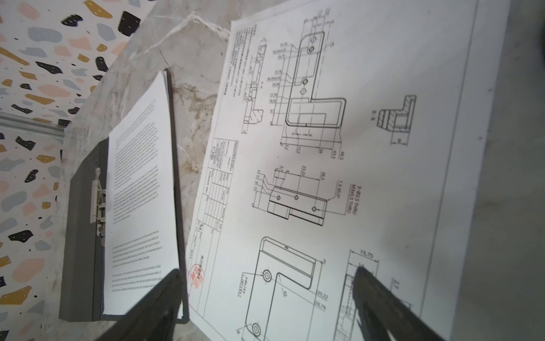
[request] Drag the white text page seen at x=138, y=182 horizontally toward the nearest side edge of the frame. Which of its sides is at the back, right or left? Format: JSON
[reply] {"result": "right"}
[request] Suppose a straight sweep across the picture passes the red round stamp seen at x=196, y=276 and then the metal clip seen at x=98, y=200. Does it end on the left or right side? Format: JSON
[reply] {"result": "left"}
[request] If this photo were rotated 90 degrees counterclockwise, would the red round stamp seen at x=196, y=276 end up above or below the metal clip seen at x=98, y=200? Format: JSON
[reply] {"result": "above"}
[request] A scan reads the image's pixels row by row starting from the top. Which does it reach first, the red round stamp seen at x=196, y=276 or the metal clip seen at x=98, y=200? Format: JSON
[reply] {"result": "the metal clip"}
